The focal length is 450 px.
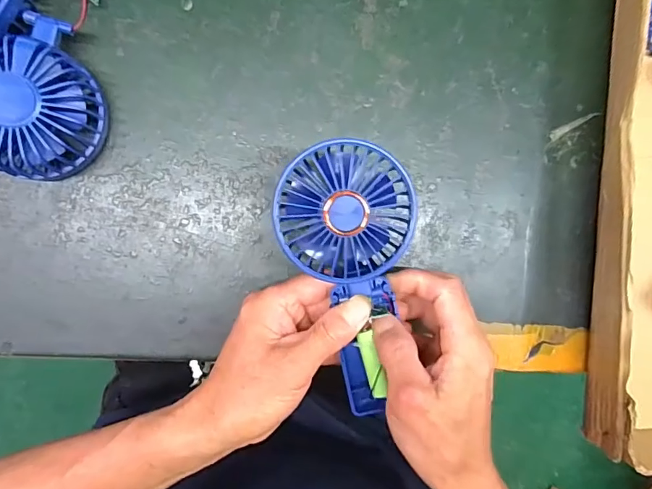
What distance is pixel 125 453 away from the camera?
27.3 cm

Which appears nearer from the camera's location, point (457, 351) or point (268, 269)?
point (457, 351)

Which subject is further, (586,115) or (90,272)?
(586,115)

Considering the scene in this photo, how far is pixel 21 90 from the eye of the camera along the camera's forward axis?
0.275 metres

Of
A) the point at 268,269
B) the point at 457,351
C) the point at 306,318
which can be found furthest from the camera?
the point at 268,269

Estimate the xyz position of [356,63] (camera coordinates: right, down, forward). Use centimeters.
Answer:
(2.3, -13.7, 34.4)

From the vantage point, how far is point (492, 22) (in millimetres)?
352

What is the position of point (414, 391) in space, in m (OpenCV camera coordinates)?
(0.051, 0.085, 0.264)

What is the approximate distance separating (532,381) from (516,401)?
0.213 ft

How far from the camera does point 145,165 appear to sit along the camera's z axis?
1.079ft

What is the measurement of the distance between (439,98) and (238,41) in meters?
0.158

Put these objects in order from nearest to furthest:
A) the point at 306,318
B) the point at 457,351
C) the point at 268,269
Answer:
1. the point at 457,351
2. the point at 306,318
3. the point at 268,269

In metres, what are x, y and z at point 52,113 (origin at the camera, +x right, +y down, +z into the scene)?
(-0.171, -0.082, 0.283)

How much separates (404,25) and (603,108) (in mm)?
174

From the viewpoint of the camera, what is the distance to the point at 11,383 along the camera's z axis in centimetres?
104.8

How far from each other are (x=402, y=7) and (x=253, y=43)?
11.6cm

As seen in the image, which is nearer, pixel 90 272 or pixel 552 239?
pixel 90 272

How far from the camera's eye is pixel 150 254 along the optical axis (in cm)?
33.2

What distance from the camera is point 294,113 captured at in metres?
0.340

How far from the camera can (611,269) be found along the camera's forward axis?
0.340 metres

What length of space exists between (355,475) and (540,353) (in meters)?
0.180

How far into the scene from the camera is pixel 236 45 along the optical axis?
335 mm

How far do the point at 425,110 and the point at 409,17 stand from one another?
0.230 ft
